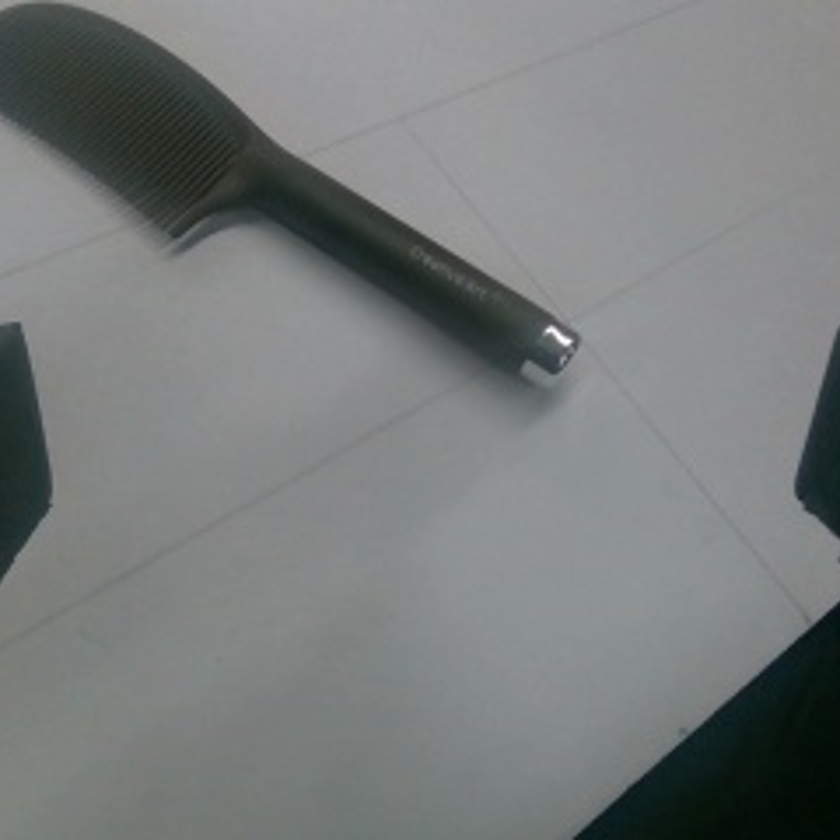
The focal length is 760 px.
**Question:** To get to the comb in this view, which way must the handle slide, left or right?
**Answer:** Left

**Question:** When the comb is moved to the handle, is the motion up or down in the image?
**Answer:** Down

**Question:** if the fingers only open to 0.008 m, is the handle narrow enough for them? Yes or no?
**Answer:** No

